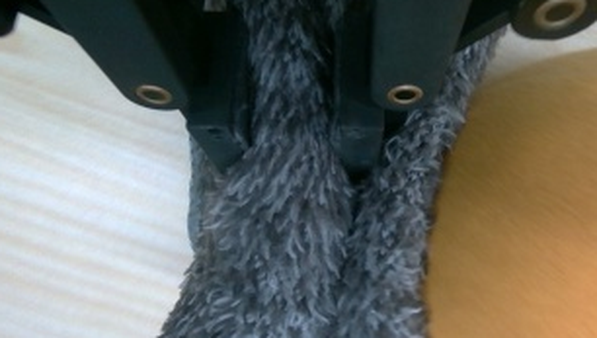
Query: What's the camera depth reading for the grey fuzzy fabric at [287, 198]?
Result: 7.6 centimetres.
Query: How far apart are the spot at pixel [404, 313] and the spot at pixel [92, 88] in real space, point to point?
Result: 12.8 centimetres.
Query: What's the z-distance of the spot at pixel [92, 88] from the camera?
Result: 15.0 centimetres.
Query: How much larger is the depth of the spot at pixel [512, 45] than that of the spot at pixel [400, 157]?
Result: 3.3 centimetres.
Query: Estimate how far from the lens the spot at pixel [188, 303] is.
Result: 8.0 centimetres.
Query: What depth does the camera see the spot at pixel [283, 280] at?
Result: 7.4 centimetres.
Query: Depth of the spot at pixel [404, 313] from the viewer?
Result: 7.1 centimetres.
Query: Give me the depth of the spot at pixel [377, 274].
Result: 7.4 centimetres.
